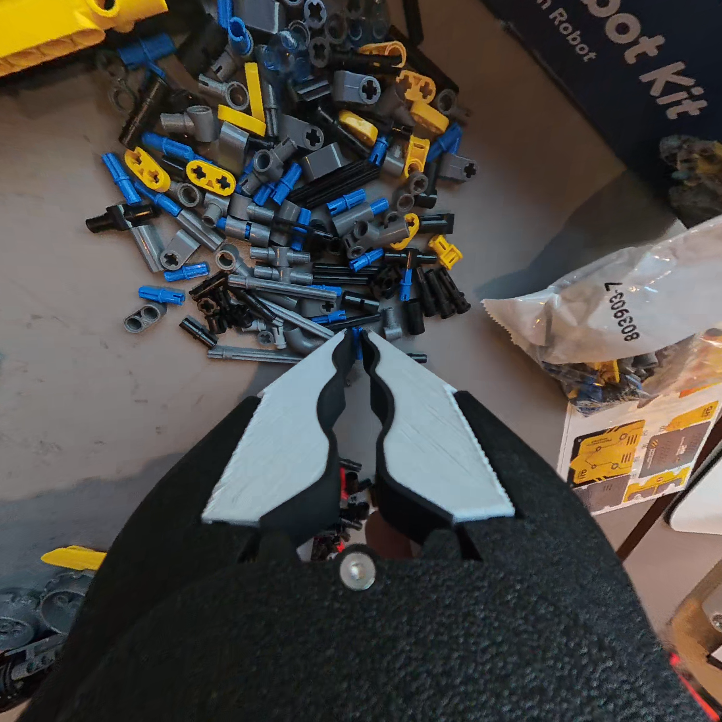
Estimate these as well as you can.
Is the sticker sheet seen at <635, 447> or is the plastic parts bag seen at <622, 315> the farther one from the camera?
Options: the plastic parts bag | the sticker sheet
the sticker sheet
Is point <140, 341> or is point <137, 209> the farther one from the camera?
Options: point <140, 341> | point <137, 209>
point <140, 341>
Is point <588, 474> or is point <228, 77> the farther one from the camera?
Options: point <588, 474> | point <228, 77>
point <588, 474>
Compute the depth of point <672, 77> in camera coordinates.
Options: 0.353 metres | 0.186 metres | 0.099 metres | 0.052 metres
0.099 metres
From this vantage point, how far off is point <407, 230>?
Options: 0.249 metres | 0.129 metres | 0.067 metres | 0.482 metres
0.129 metres
